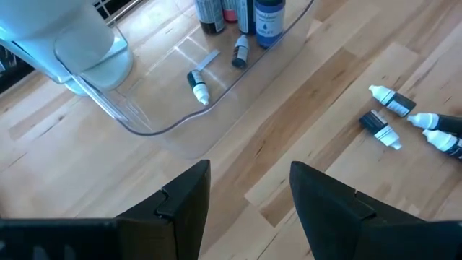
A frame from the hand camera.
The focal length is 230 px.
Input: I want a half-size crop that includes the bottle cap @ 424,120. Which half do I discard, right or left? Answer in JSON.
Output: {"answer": "left"}
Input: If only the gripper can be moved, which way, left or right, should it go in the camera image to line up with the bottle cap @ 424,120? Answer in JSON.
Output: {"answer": "right"}
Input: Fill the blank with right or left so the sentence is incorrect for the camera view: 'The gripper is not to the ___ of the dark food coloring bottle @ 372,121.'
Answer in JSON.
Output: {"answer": "left"}
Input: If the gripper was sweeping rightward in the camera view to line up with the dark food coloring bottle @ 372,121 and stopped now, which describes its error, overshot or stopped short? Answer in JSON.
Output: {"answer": "stopped short"}
